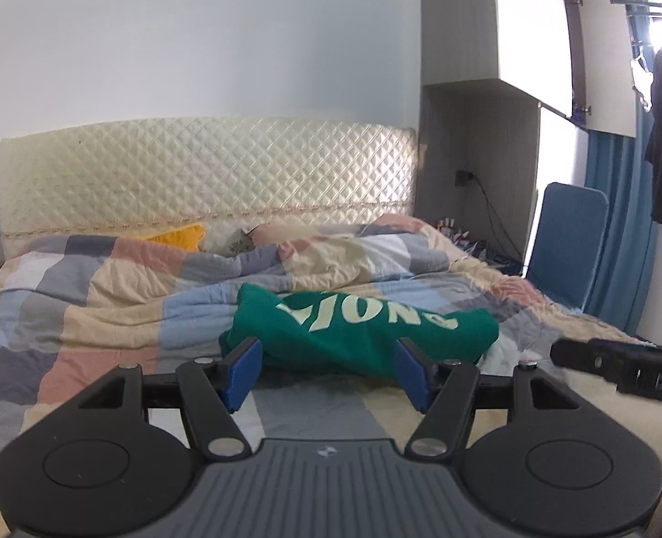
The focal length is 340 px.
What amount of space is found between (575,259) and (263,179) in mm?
1388

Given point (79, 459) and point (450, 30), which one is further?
point (450, 30)

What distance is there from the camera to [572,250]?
1284mm

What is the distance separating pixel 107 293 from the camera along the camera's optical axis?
30.29 inches

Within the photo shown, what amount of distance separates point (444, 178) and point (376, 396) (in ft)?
4.756

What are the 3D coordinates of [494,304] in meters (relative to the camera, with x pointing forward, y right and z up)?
(0.894, 0.462, -0.100)

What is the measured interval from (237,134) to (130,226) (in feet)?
1.696

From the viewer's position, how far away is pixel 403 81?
1.499 m

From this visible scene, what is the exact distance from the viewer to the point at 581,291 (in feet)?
4.088

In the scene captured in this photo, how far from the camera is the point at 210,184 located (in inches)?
46.33

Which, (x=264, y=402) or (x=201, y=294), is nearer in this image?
(x=264, y=402)

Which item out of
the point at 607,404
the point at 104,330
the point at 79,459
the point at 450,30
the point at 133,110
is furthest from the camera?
the point at 450,30

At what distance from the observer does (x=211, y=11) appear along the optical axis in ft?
3.429

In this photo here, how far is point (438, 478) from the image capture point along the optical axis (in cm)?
5.0

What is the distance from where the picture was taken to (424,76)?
1462mm

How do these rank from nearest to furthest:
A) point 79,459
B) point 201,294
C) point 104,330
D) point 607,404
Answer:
point 79,459 < point 607,404 < point 104,330 < point 201,294

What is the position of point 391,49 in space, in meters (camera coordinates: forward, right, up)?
(1.420, 0.294, 1.071)

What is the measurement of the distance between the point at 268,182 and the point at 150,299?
662 millimetres

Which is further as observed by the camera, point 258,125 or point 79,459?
point 258,125

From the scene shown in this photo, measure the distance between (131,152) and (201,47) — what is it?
50.8 cm

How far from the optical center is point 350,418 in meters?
0.496

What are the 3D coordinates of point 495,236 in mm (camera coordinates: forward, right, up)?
(1669, 867, 168)

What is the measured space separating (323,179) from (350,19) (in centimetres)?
81.0
